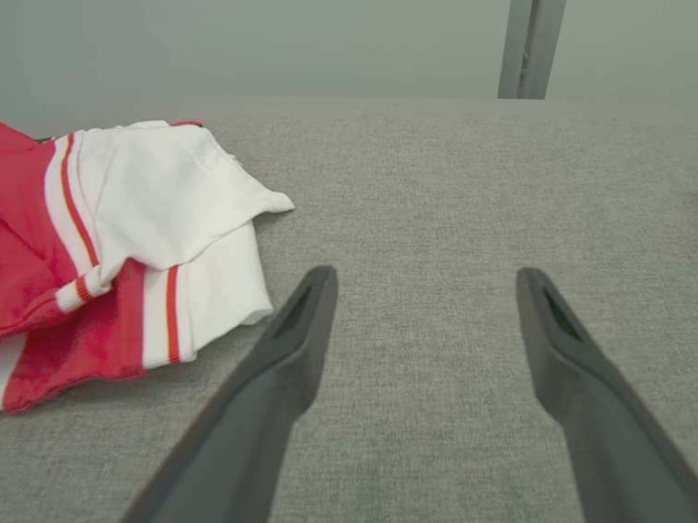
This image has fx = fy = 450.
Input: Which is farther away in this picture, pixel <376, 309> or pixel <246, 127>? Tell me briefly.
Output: Pixel <246, 127>, by depth.
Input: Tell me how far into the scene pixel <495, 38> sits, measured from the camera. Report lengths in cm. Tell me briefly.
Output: Depth: 61 cm.
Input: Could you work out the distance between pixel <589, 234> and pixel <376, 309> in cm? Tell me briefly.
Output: Approximately 12 cm.
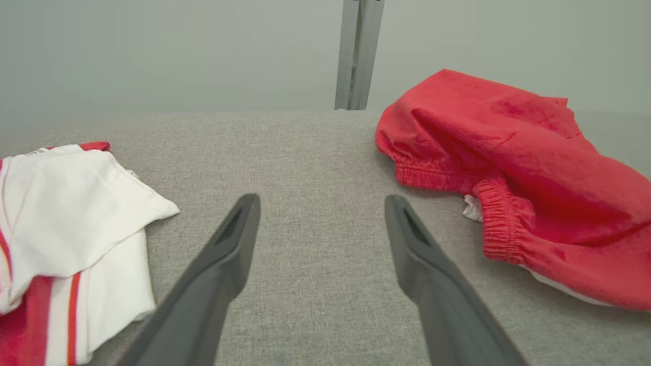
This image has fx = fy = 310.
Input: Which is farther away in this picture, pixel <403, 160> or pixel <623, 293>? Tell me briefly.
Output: Pixel <403, 160>, by depth.
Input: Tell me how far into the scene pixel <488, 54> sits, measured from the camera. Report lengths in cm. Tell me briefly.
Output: Depth: 70 cm.
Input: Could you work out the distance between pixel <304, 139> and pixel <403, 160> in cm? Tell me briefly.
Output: Approximately 11 cm.
